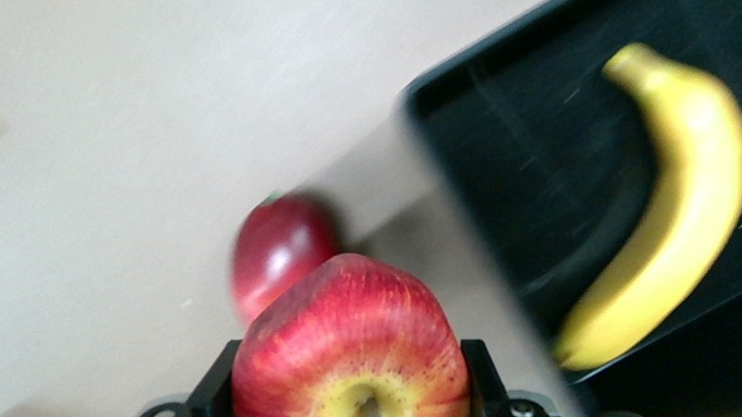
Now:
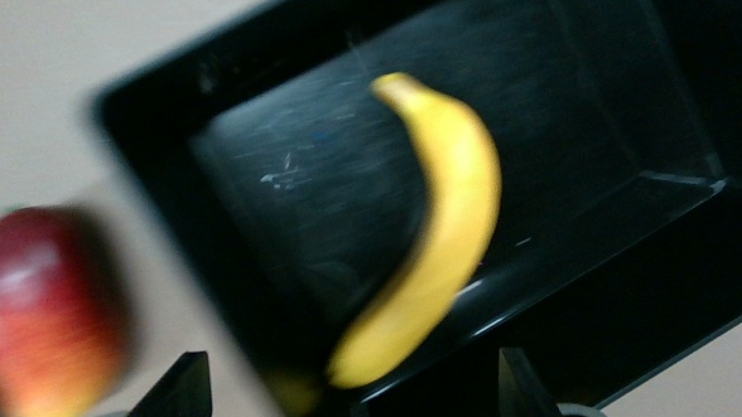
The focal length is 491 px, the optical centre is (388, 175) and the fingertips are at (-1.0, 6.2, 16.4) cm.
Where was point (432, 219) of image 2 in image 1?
[668, 197]
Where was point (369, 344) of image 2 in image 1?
[609, 325]
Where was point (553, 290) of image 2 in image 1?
out of view
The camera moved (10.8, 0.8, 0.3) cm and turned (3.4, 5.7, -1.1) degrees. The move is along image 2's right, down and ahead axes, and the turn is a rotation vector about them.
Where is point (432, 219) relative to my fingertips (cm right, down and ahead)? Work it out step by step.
Same point in image 1: (668, 197)
Lens distortion: small
With the camera's turn undone = (668, 197) rotated by (-3.4, -5.7, 1.1) degrees = (607, 229)
Parallax in x = 607 − 432 = 175 px
Pixels from centre = 607 − 388 = 219 px
Depth = (focal length × move right − pixels from centre × move ahead) ÷ parallax = (491 × 10.8 − 219 × 0.3) ÷ 175 = (5302.8 − 65.7) ÷ 175 = 5237.1 ÷ 175 = 29.9 cm
Right of the camera = (x − centre x) × depth ÷ focal length = (432 − 388) × 29.9 ÷ 491 = 2.7 cm
Down from the camera = (y − centre y) × depth ÷ focal length = (219 − 175) × 29.9 ÷ 491 = 2.7 cm
Offset = (right, down, depth) − fingertips = (2.7, 2.7, 29.9) − (-1.0, 6.2, 16.4) = (3.7, -3.5, 13.5) cm
Would closing now pinch that exact spot? no
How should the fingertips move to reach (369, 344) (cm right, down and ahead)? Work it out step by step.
Same point in image 1: (609, 325)
Lens distortion: small
With the camera's turn undone = (609, 325) rotated by (-3.4, -5.7, 1.1) degrees = (553, 355)
Parallax in x = 553 − 369 = 184 px
Pixels from centre = 553 − 388 = 165 px
Depth = (focal length × move right − pixels from centre × move ahead) ÷ parallax = (491 × 10.8 − 165 × 0.3) ÷ 184 = (5302.8 − 49.5) ÷ 184 = 5253.3 ÷ 184 = 28.6 cm
Right of the camera = (x − centre x) × depth ÷ focal length = (369 − 388) × 28.6 ÷ 491 = -1.1 cm
Down from the camera = (y − centre y) × depth ÷ focal length = (344 − 175) × 28.6 ÷ 491 = 9.8 cm
Offset = (right, down, depth) − fingertips = (-1.1, 9.8, 28.6) − (-1.0, 6.2, 16.4) = (-0.1, 3.6, 12.2) cm
Would closing now pinch that exact spot? no
